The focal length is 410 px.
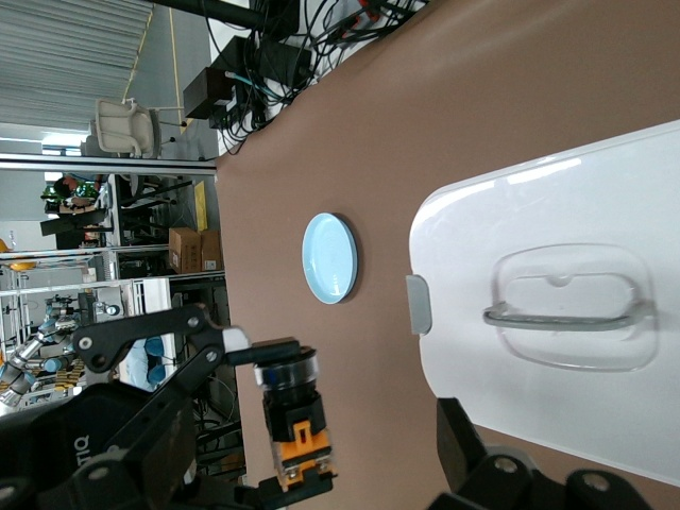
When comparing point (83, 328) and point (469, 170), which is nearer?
point (83, 328)

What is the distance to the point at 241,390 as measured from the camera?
1366mm

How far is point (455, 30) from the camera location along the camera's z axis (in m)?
0.568

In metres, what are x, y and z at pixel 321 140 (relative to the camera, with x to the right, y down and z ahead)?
(-0.045, -0.242, 0.860)

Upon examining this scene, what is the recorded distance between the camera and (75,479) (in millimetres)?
101

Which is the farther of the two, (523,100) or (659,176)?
(523,100)

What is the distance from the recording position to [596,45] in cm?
42.5

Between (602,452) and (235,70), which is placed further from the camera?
(235,70)

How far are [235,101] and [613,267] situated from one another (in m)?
1.062

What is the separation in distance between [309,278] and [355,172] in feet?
0.857

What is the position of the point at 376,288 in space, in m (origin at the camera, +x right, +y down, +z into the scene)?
(0.061, 0.058, 0.749)

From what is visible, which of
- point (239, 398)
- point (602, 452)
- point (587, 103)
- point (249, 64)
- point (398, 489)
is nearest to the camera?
point (602, 452)

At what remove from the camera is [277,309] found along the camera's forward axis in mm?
1090

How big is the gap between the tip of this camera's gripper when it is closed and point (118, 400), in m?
0.101

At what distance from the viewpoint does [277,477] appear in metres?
0.219

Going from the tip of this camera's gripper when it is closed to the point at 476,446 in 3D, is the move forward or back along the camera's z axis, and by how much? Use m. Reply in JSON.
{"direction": "back", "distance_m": 0.049}

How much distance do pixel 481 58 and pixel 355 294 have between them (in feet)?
1.495

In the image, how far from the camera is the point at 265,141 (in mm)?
1079

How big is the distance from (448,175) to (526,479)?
536 mm

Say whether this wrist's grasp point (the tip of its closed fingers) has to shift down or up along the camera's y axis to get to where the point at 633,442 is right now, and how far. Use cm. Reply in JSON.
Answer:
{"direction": "down", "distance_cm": 7.2}

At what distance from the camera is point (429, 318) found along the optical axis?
43.6 centimetres

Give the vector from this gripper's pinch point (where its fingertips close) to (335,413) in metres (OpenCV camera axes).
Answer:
(-0.006, 0.285, 0.734)

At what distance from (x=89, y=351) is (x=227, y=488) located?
0.102 meters

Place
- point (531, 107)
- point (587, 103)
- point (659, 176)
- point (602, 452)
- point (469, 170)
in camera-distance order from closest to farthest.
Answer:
1. point (659, 176)
2. point (602, 452)
3. point (587, 103)
4. point (531, 107)
5. point (469, 170)

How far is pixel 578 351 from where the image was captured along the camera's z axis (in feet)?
1.039

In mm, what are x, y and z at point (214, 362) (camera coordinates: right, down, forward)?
(-64, 53, 203)

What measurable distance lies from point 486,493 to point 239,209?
122.9 centimetres
